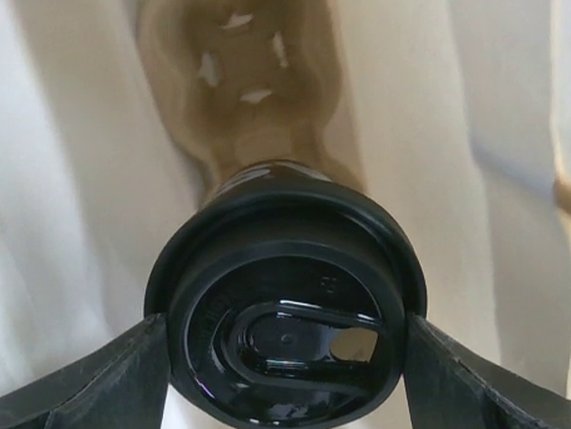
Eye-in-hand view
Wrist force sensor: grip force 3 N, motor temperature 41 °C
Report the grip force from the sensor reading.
The grip force is 3 N.
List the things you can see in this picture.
Lidded cup, cardboard cup carrier, pale wrapping, gripper fingers
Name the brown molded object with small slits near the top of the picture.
A cardboard cup carrier
Estimate, in the real 3D scene, the distance from the takeout coffee at 285,326 to pixel 240,222. Give it in metres. Return JSON.
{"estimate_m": 0.031}
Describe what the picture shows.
A black gripper holds a cup with a shiny black lid above a brown molded carrier surrounded by pale, wrinkled material.
